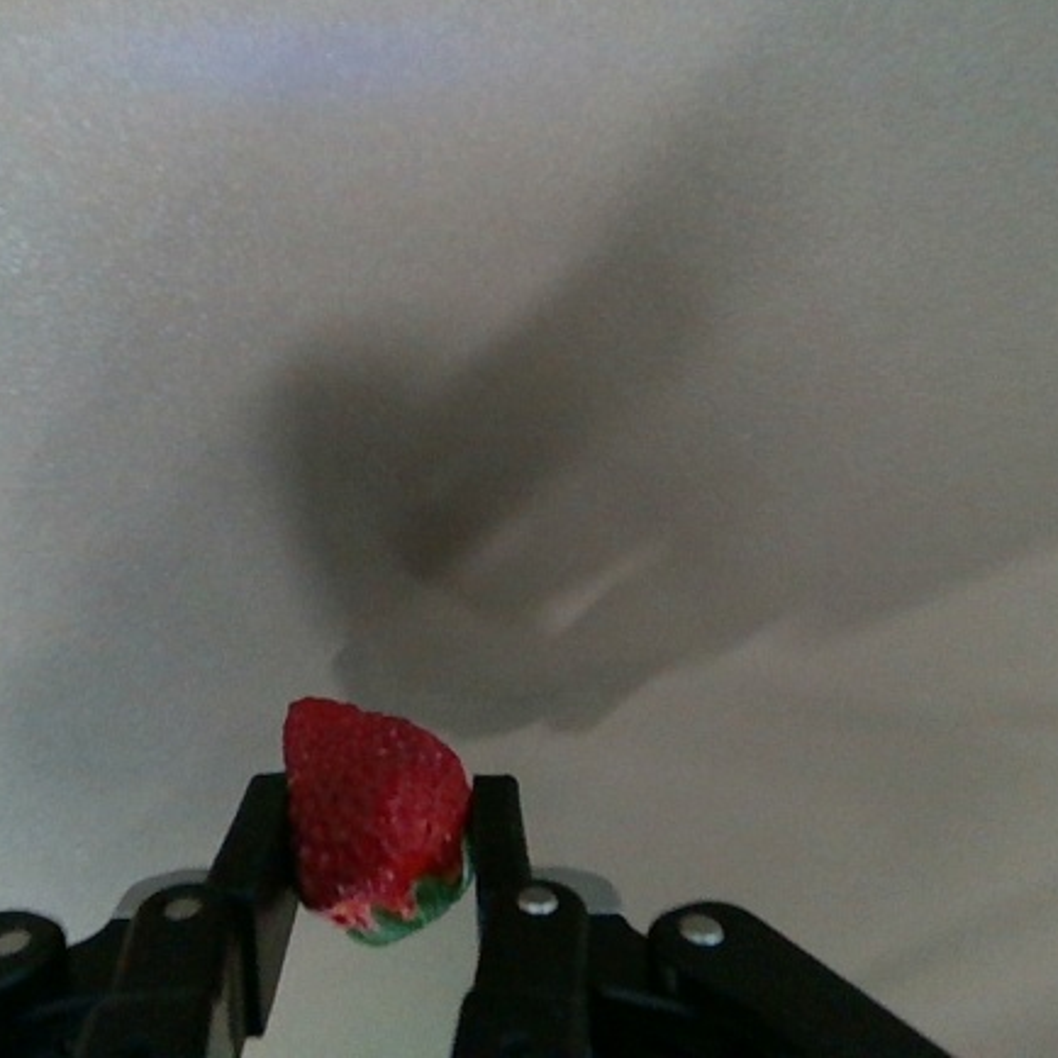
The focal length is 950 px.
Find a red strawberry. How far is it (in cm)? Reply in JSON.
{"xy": [371, 808], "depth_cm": 14.1}
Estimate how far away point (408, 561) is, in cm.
16.1
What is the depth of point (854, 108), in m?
0.12
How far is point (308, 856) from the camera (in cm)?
14.1
